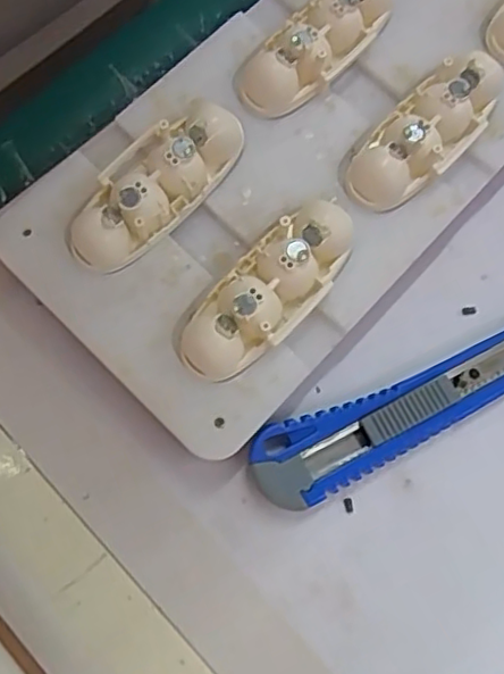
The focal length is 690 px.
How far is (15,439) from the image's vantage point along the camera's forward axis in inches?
8.24

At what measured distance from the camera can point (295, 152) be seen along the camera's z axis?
0.218m

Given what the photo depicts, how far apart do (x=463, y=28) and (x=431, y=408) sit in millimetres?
130

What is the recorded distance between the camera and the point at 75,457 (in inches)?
8.24

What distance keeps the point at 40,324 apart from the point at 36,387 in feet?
0.063

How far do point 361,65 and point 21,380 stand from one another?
0.497 ft

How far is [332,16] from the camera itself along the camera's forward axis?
8.47 inches

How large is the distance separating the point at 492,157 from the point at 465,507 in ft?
0.360

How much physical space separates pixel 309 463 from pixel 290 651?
2.07 inches

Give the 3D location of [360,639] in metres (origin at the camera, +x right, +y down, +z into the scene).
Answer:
(0.031, 0.086, 0.207)

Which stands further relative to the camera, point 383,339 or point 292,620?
point 383,339

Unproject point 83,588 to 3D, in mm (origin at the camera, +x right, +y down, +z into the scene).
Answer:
(-48, 71, 201)

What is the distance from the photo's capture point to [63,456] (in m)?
0.209

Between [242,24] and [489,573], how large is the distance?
0.189 m

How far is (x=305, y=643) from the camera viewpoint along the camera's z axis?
0.205m

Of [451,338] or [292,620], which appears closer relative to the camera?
[292,620]

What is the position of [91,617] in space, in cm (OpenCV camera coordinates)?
(-4.5, 7.9, 19.9)

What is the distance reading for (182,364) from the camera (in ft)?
0.657

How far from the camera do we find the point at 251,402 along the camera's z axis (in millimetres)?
201

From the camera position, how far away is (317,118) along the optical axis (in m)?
0.221
